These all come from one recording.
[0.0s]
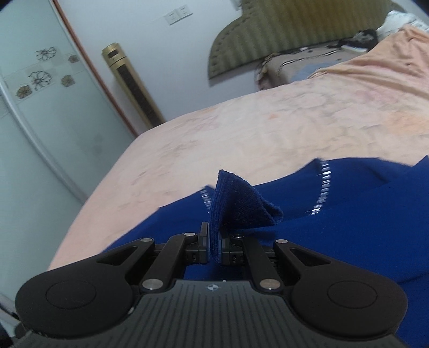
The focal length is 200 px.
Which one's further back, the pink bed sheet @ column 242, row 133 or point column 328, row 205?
pink bed sheet @ column 242, row 133
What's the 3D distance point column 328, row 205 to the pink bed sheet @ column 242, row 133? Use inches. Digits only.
10.6
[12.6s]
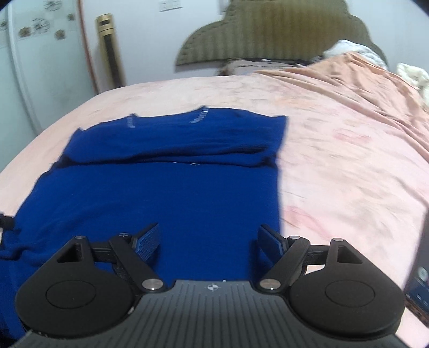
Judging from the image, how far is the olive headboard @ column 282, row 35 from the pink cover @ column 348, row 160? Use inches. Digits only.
58.4
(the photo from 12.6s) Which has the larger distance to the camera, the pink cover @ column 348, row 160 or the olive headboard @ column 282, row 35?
olive headboard
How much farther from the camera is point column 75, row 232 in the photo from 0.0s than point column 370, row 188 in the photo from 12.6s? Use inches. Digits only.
9.6
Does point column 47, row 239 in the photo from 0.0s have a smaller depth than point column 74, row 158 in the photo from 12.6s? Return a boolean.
False
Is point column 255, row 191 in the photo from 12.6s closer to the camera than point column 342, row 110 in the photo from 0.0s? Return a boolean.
True
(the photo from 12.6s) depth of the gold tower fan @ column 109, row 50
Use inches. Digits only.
41.3
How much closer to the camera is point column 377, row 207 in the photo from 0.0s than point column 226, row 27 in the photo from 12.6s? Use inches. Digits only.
39.4
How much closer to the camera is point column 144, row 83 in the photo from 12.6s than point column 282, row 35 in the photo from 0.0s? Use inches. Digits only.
8.4
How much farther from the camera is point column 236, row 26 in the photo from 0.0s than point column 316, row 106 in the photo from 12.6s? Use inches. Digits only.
23.4
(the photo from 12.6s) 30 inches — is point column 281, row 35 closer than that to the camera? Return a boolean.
False
